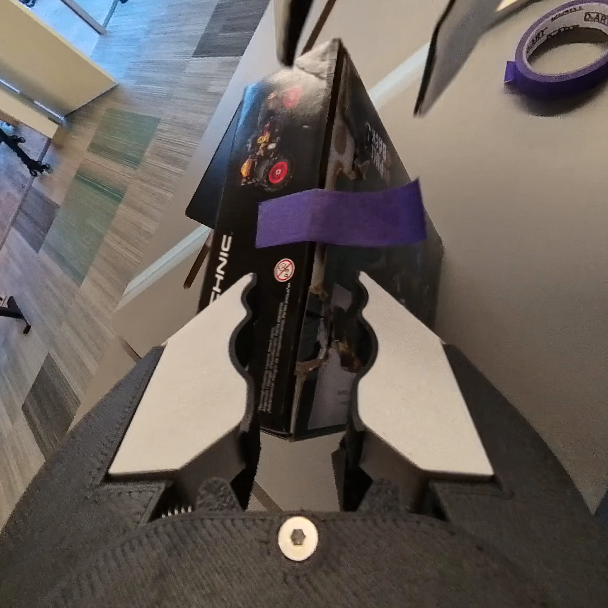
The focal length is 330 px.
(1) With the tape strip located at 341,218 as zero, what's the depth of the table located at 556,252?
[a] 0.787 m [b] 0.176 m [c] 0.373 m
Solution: b
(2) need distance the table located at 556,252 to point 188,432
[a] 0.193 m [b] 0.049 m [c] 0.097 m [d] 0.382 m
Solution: d
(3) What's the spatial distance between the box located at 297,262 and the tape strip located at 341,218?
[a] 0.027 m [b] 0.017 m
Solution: a
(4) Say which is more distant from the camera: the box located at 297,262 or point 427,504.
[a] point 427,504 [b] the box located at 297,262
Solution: b
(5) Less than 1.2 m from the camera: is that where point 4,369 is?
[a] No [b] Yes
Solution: a
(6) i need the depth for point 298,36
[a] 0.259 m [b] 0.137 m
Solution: b
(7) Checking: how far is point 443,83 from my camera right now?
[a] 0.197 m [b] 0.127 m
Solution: b
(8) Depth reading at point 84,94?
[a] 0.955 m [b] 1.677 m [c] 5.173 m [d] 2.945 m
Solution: d
